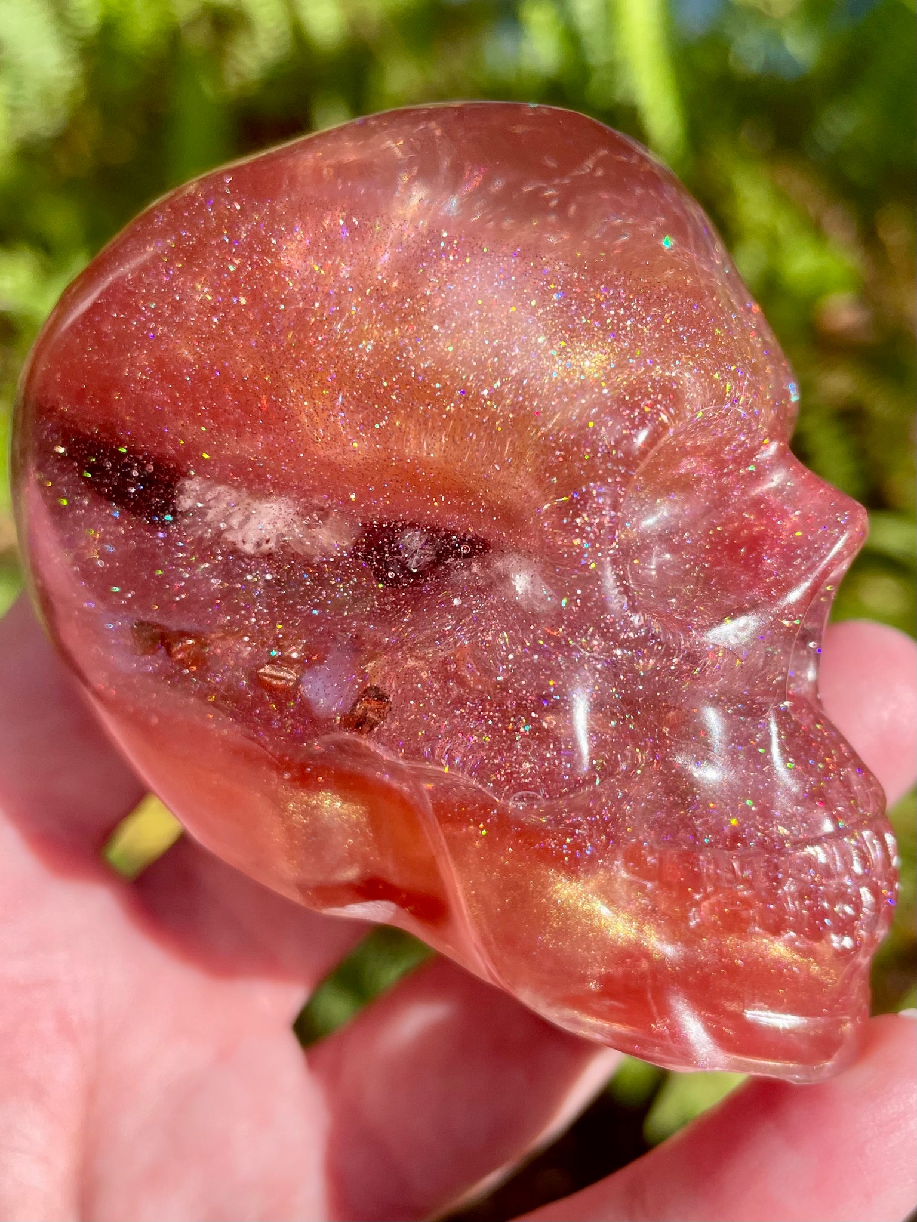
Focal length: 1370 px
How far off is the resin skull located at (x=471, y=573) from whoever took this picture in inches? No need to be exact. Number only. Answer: 4
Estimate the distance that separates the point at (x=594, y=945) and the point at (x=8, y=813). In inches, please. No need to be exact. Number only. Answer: 2
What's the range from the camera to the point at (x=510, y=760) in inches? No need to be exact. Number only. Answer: 4
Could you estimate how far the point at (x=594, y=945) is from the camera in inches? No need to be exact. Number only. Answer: 4
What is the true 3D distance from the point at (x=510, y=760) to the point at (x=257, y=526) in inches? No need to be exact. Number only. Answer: 1
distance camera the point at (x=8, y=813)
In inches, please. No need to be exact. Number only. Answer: 5
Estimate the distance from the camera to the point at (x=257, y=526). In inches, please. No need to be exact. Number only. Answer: 4
